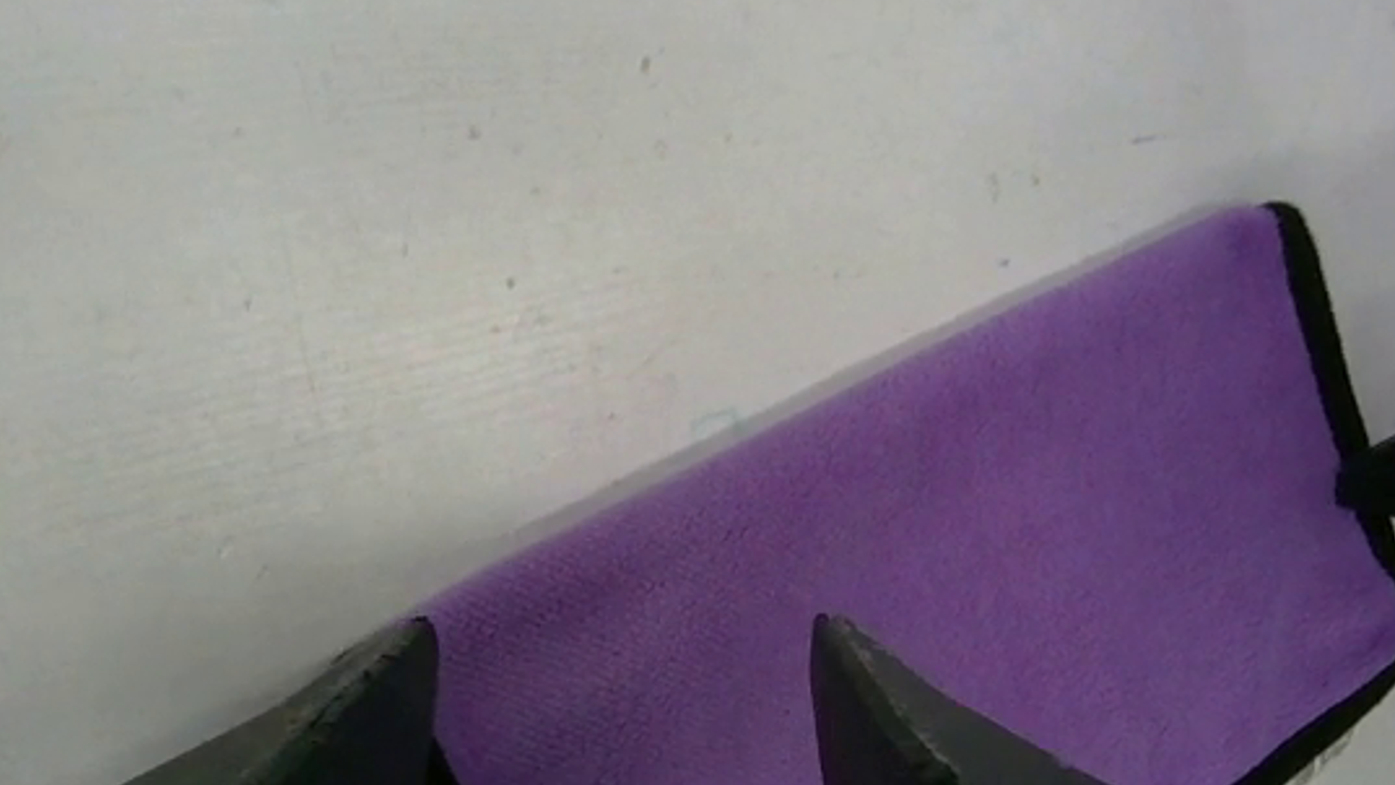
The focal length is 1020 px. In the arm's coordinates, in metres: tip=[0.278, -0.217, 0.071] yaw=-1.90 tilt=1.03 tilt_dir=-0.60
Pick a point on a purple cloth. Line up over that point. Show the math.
Purple cloth: at (1071, 508)
Going straight down, the gripper lands at: (525, 624)
Offset right in the image ≈ 0.143 m
Offset up in the image ≈ 0.029 m
Image right, in the arm's axes = (cos(yaw), sin(yaw)) = (cos(-1.90), sin(-1.90)) = (-0.323, -0.946)
Image up, in the arm's axes = (-sin(yaw), cos(yaw)) = (0.946, -0.323)
Move = offset right · image right + offset up · image up = 0.143 · (-0.323, -0.946) + 0.029 · (0.946, -0.323) = (-0.019, -0.145) m
Target = tip + move = (0.278, -0.217) + (-0.019, -0.145) = (0.259, -0.362) m
Length of the move = √((-0.019)² + (-0.145)²) = 0.146 m
Lined up before moving (within 0.02 m)? 0.146 ≥ 0.02, so no
